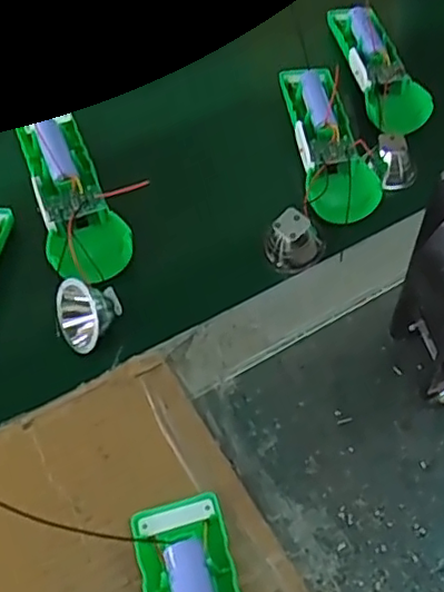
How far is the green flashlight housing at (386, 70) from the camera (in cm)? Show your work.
Edges: (334, 9), (416, 131)
Real size ≈ 11.5 cm
Size in pixels = √((416 - 334)² + (131 - 9)²) = 147 px
Focal length ≈ 670 px
Depth = focal length · real size / size in pixels = 670 · 11.5 / 147 = 52.4 cm
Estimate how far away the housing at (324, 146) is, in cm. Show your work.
Edges: (315, 68), (351, 224)
Real size ≈ 11.7 cm
Size in pixels = √((351 - 315)² + (224 - 68)²) = 160 px
Depth = focal length · real size / size in pixels = 670 · 11.7 / 160 = 49.0 cm
